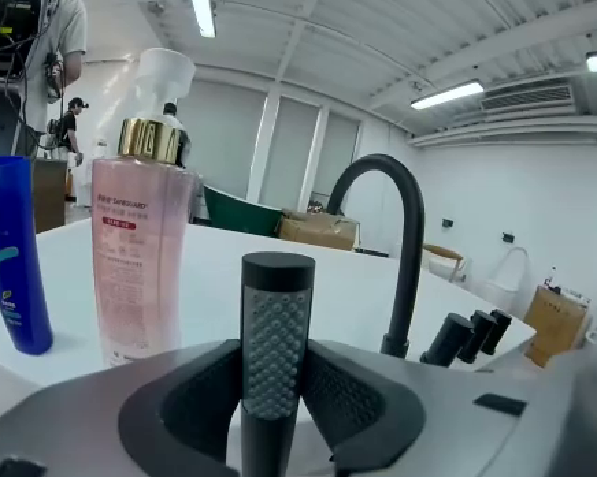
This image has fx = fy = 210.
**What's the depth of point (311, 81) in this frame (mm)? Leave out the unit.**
2979

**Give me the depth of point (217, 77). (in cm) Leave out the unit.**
271.4

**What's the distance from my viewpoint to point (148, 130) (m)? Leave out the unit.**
0.088

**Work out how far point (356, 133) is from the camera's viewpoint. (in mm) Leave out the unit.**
3772

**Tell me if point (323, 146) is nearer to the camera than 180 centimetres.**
No.

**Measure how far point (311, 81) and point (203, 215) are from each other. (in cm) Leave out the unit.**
288.6

